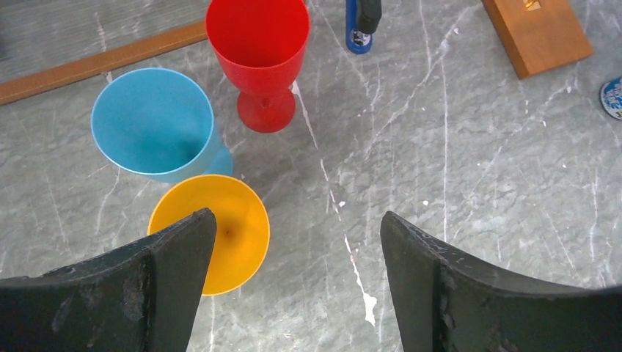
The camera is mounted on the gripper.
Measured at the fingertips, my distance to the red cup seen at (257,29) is 0.227 m.
